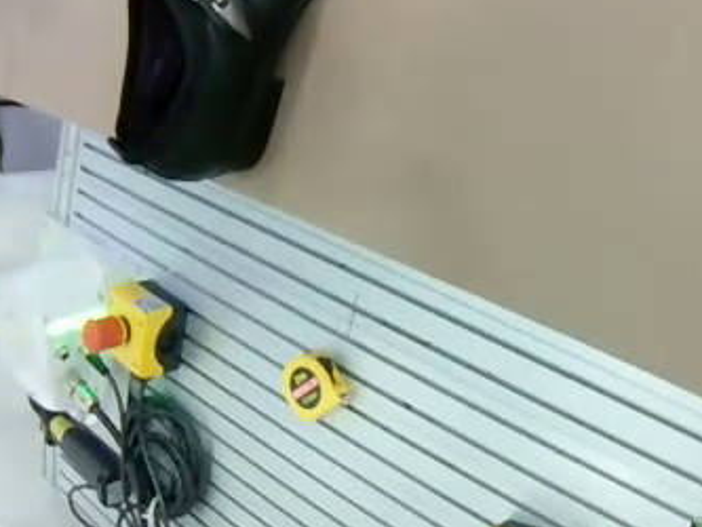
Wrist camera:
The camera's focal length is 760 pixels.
### Identify whichever of pixel (57,104) and pixel (110,521) lies farther from the camera. Return JSON.
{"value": "pixel (110,521)"}

### please estimate depth for pixel (667,456)
I need it in centimetres. Round it. Return JSON.
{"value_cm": 50}

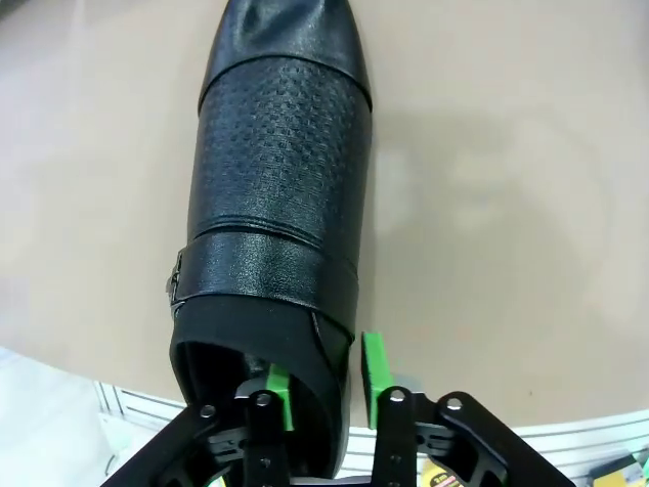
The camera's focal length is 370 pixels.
### Identify whichever of pixel (553,70) and pixel (167,81) lies farther from the camera. Return JSON.
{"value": "pixel (167,81)"}

### please estimate depth for pixel (273,329)
I need it in centimetres. Round it. Return JSON.
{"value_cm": 11}

